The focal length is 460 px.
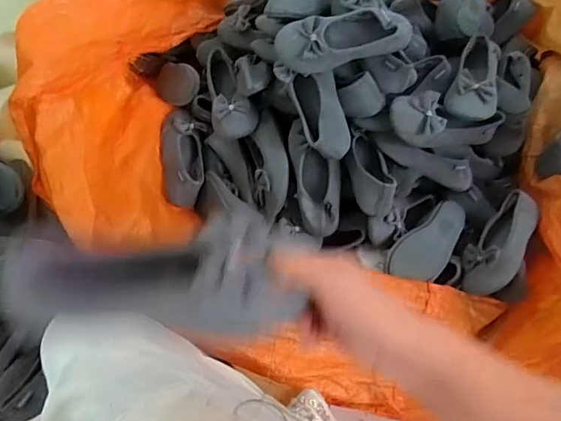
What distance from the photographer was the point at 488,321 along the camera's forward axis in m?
0.848

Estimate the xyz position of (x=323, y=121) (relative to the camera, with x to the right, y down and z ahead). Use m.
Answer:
(0.081, -0.162, 0.836)

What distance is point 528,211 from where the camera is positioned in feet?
2.911

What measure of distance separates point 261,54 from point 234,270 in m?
0.738

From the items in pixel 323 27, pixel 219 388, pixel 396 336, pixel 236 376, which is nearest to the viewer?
pixel 396 336

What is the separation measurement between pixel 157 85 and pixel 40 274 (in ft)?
2.896

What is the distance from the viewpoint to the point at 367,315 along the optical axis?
33.4cm

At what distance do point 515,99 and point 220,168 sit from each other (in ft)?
2.082

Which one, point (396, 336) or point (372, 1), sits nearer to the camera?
point (396, 336)

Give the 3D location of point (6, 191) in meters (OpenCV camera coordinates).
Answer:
(-0.505, -0.036, 0.873)

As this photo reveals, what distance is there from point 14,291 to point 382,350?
280mm

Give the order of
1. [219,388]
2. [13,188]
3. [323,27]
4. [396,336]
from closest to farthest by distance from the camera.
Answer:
[396,336]
[219,388]
[323,27]
[13,188]

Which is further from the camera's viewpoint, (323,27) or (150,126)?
(150,126)

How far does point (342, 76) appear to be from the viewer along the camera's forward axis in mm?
880

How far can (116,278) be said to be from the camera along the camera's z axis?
16.43 inches

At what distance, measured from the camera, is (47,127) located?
79.1 centimetres

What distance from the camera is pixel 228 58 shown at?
1018mm

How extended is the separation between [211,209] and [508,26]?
2.749ft

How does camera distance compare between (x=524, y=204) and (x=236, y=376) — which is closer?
(x=236, y=376)

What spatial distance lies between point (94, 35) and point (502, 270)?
2.835ft

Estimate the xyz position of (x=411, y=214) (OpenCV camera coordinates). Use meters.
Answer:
(0.290, 0.010, 1.001)

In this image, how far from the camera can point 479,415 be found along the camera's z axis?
32.3 centimetres

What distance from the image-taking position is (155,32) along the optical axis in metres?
1.029
